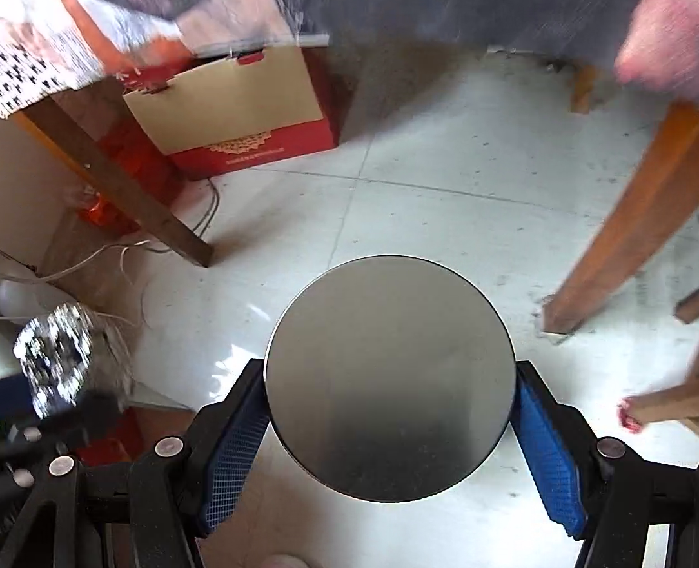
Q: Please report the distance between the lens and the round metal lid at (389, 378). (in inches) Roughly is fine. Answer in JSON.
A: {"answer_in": 4}
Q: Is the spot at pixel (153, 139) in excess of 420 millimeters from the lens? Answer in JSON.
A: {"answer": true}
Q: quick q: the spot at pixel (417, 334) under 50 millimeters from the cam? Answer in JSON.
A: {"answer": false}
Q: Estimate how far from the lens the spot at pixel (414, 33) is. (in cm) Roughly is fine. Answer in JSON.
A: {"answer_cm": 15}
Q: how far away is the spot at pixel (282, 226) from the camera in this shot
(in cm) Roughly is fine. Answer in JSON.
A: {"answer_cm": 77}
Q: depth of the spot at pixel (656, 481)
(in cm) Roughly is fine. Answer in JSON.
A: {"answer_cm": 6}
